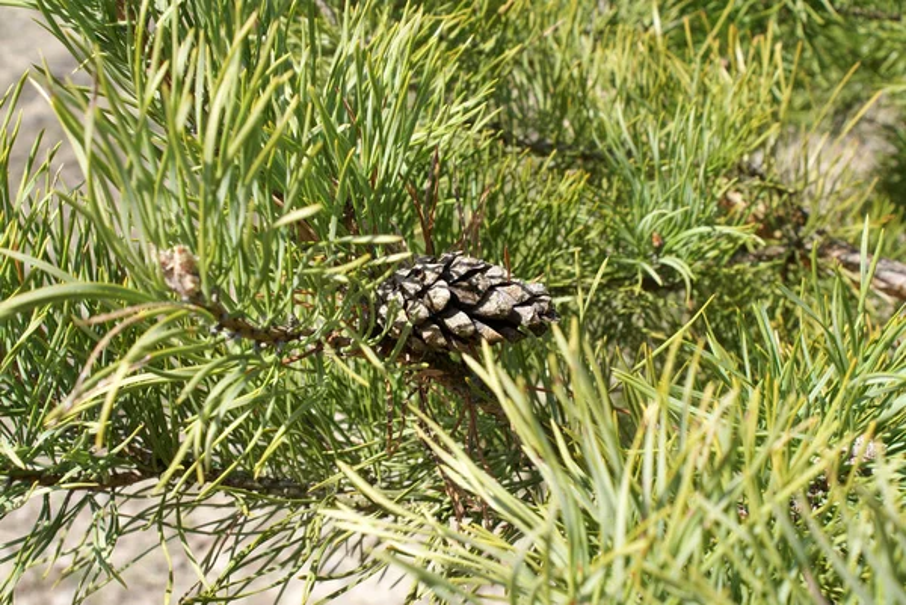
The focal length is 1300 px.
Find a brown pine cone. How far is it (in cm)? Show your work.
Pixel: (461, 304)
Edge pixels: (378, 300), (553, 308)
Size in pixels = sqrt((553 - 378)**2 + (308 - 300)**2) = 175 px
True size ~ 4.6 cm
Depth = focal length * true size / size in pixels = 1300 * 4.6 / 175 = 34.2 cm
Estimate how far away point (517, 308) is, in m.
0.340
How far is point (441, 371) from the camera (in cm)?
36.9
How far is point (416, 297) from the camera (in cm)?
33.9
